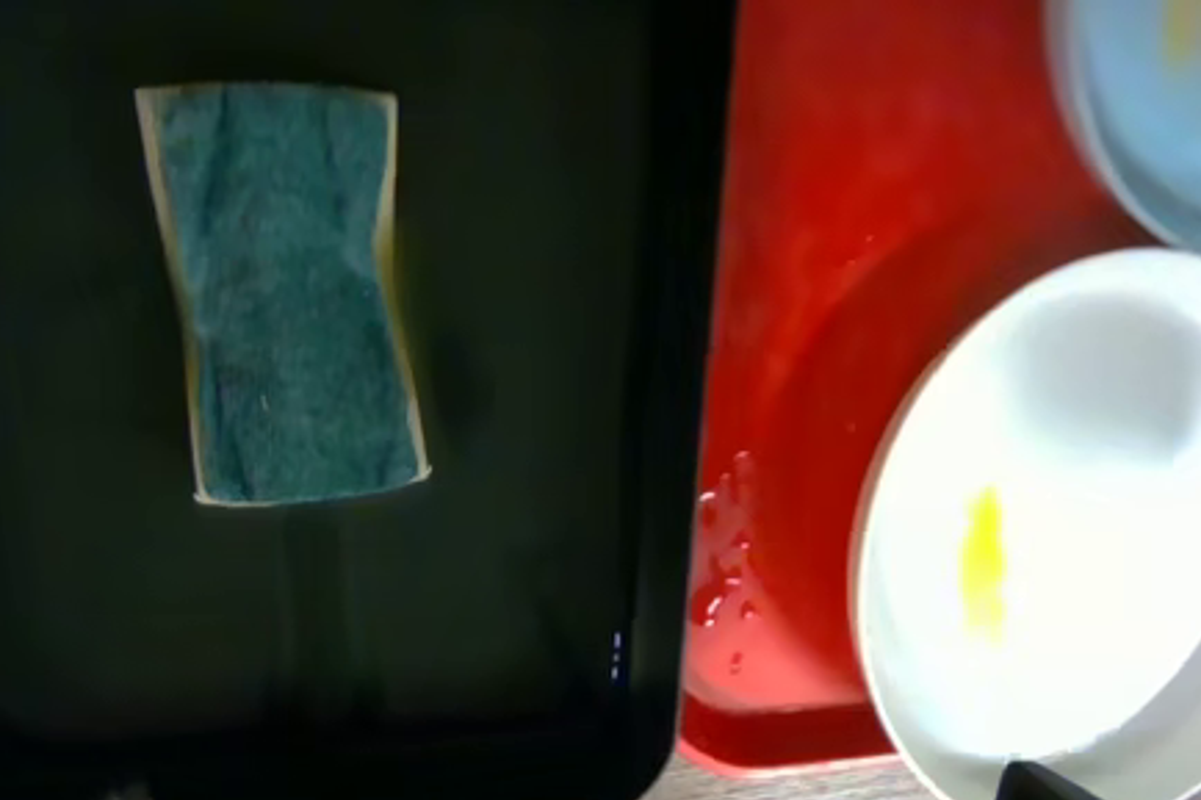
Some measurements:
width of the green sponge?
Approximately 47 mm
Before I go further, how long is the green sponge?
Approximately 92 mm
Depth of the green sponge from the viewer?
Approximately 200 mm
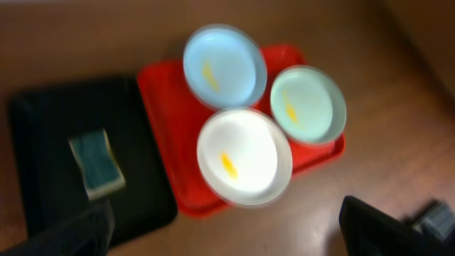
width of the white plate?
Approximately 186 mm
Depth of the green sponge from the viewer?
Approximately 353 mm
